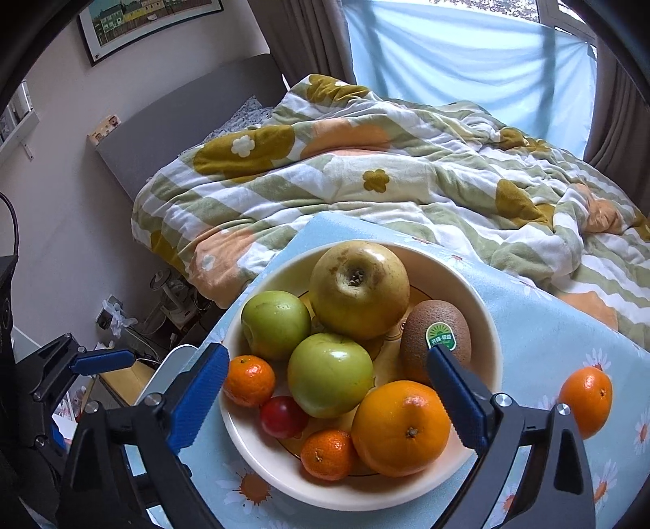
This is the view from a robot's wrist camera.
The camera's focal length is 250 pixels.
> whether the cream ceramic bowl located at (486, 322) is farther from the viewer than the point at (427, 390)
yes
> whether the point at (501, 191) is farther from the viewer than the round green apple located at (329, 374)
yes
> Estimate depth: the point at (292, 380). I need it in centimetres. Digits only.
13.9
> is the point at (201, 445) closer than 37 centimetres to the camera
yes
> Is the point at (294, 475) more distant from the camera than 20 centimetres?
no
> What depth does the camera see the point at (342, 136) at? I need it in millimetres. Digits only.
641
